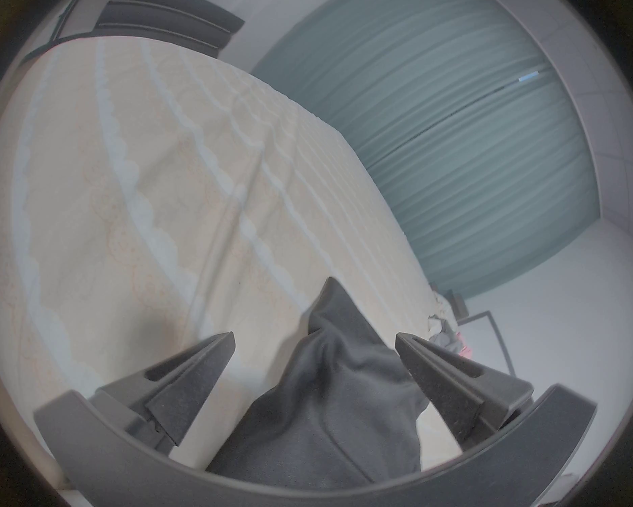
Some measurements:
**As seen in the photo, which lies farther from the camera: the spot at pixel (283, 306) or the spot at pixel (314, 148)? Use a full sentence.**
Comparing the spot at pixel (283, 306) with the spot at pixel (314, 148), the object at greater depth is the spot at pixel (314, 148).

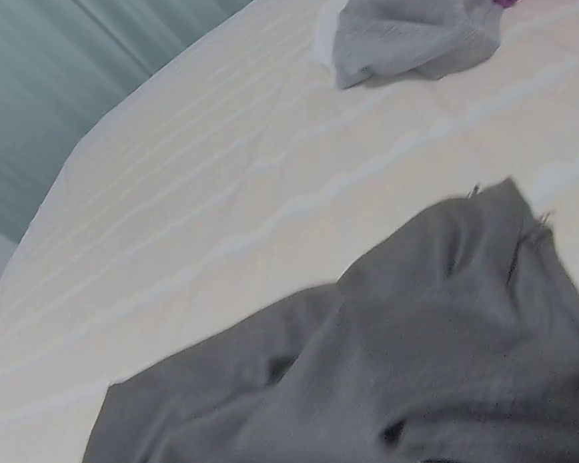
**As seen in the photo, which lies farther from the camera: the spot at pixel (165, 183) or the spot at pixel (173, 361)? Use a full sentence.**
Comparing the spot at pixel (165, 183) with the spot at pixel (173, 361), the object at greater depth is the spot at pixel (165, 183).

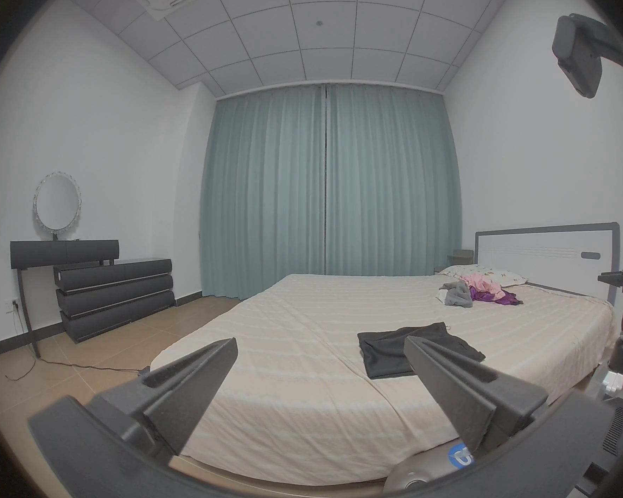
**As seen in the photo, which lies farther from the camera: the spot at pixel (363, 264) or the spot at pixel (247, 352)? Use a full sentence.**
Comparing the spot at pixel (363, 264) with the spot at pixel (247, 352), the object at greater depth is the spot at pixel (363, 264).

